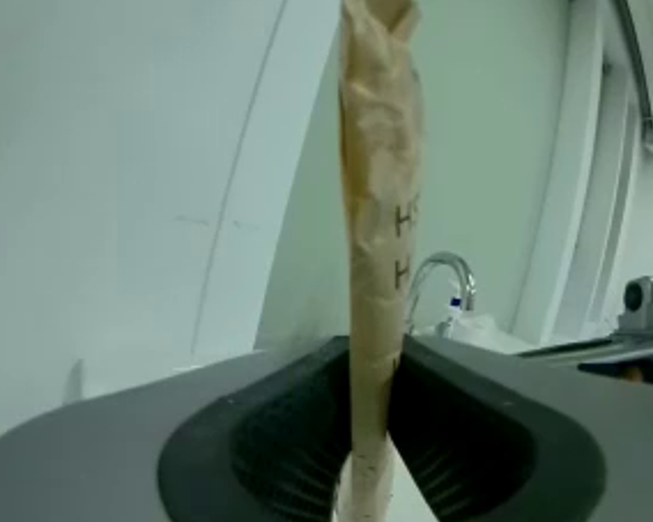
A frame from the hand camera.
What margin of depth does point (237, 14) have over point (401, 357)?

26.3 centimeters

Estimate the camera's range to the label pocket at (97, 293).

No label pocket in view

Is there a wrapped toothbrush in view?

Yes

